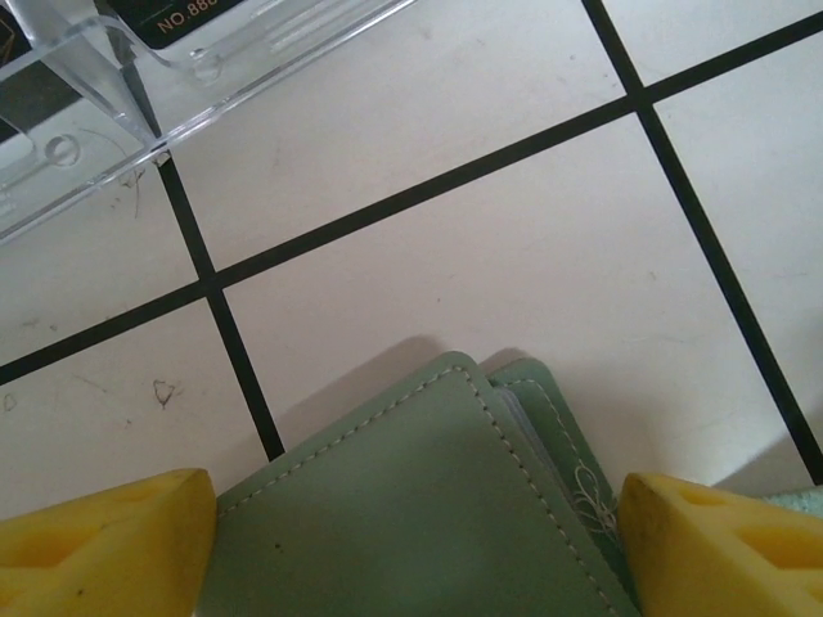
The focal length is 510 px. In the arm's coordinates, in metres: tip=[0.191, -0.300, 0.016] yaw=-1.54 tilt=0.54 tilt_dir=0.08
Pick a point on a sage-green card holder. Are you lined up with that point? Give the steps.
Sage-green card holder: at (425, 513)
Going straight down, the gripper lands at: (416, 496)
Gap right in the picture ~ 0.001 m
Gap up in the picture ~ -0.003 m
Picture right, in the arm's axes = (cos(yaw), sin(yaw)) = (cos(-1.54), sin(-1.54)) = (0.031, -1.000)
Picture up, in the arm's axes = (-sin(yaw), cos(yaw)) = (1.000, 0.031)
Move = gap right * picture right + gap up * picture up = 0.001 * (0.031, -1.000) + (-0.003) * (1.000, 0.031) = (-0.003, -0.001) m
New position = tip + move = (0.191, -0.300) + (-0.003, -0.001) = (0.188, -0.301) m
Distance to move = sqrt((-0.003)**2 + (-0.001)**2) = 0.003 m
Lined up (within 0.02 m)? 0.003 < 0.02, so yes
